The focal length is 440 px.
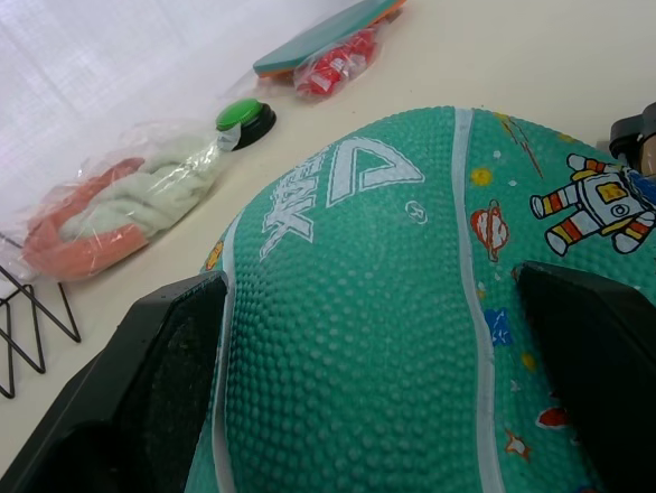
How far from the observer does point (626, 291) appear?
7.3 centimetres

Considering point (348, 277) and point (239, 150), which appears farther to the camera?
point (239, 150)

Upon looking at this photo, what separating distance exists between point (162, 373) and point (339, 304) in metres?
0.033

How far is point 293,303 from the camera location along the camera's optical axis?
8.7 centimetres

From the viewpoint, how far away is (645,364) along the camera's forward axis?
0.203ft

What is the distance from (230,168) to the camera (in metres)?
0.483

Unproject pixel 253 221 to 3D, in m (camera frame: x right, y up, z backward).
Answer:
(-0.019, 0.007, -0.114)

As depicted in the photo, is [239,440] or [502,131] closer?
[239,440]

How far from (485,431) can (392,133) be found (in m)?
0.079

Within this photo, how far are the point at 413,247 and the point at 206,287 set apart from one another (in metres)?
0.044

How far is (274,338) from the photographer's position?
0.085 m

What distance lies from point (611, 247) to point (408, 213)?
4.7 centimetres

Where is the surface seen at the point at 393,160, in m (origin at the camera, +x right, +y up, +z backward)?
(0.017, 0.022, -0.113)

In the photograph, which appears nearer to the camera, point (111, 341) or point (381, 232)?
point (111, 341)

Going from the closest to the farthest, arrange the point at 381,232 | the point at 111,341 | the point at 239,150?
the point at 111,341
the point at 381,232
the point at 239,150

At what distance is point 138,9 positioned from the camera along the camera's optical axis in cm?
58.3

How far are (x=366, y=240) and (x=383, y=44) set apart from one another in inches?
20.55

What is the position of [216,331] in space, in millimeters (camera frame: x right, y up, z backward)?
(-24, -18, -95)

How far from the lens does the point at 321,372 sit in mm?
77

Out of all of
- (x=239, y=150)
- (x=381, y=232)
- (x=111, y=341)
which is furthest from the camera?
(x=239, y=150)

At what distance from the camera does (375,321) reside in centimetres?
8.2

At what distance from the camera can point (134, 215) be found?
0.420 m
